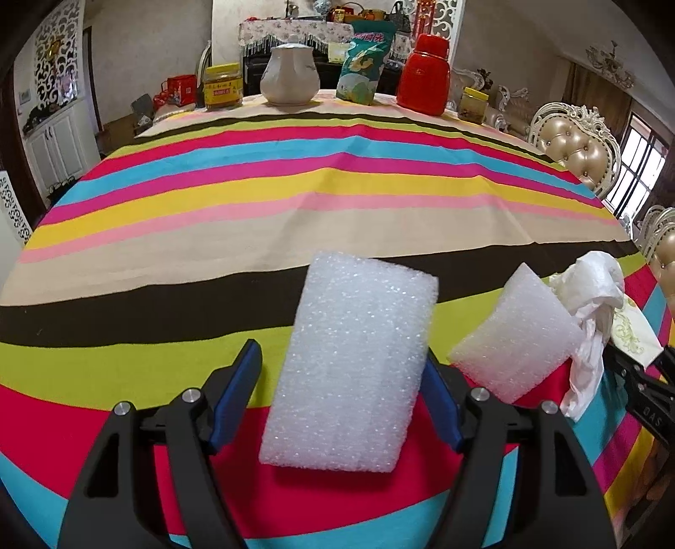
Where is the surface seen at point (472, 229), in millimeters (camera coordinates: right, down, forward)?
(131, -48, 226)

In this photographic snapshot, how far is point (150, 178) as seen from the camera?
0.784 ft

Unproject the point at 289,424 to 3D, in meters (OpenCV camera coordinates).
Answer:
(-0.016, 0.049, 0.076)

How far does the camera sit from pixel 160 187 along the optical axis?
225mm

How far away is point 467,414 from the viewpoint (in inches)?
2.71

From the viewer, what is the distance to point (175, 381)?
0.364ft

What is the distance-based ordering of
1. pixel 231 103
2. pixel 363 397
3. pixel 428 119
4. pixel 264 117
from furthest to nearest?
pixel 428 119, pixel 231 103, pixel 264 117, pixel 363 397

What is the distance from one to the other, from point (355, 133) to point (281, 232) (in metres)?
0.261

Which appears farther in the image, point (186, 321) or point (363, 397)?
point (186, 321)

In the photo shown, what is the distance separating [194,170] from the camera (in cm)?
24.9

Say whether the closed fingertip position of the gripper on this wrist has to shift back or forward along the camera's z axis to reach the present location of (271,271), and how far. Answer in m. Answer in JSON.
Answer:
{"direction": "forward", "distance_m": 0.037}

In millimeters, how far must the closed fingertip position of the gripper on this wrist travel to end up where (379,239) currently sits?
99

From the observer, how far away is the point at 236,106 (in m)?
0.446

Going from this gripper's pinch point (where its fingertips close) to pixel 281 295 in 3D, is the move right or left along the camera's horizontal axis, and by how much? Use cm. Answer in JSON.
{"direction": "left", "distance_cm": 3.4}

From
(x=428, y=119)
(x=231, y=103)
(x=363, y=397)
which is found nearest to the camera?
(x=363, y=397)

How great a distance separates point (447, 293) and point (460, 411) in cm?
11.2

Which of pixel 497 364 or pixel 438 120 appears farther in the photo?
pixel 438 120

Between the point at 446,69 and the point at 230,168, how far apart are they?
0.625 meters

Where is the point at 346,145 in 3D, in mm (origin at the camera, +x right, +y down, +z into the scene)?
(12, -177, 316)

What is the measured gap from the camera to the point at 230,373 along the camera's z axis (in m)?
0.088

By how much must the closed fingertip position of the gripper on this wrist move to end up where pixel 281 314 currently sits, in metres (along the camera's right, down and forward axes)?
(-0.032, -0.014, 0.017)

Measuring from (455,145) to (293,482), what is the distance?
0.516m

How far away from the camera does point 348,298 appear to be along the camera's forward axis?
0.306ft

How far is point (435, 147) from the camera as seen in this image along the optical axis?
1.204ft

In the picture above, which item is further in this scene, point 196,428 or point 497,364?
point 497,364

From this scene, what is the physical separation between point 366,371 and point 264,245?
128mm

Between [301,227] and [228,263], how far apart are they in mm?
63
